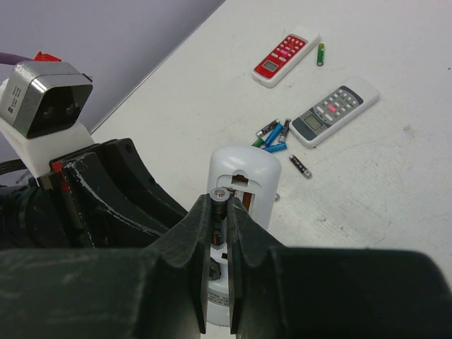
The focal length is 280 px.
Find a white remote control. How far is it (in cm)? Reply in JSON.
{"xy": [355, 95], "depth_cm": 41.1}
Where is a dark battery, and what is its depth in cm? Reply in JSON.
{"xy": [219, 194], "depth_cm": 13.9}
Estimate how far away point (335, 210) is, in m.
0.370
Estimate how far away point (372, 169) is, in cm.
37.6
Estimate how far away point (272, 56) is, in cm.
49.5
